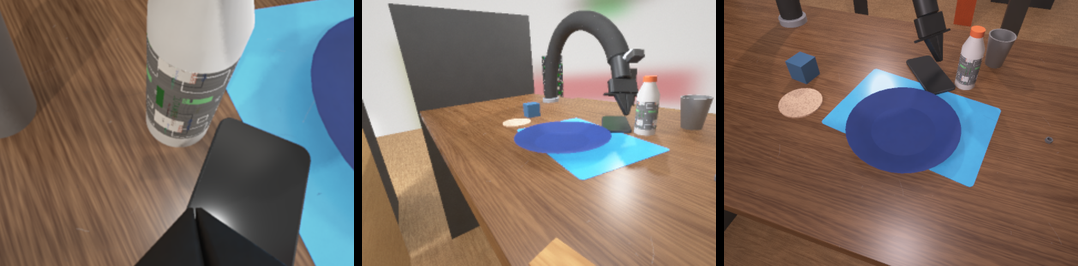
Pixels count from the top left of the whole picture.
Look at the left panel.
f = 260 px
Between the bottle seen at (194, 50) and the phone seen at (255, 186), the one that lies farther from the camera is the phone.
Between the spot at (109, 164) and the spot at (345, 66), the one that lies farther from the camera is the spot at (345, 66).
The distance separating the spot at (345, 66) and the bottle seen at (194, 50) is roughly 0.205 m.
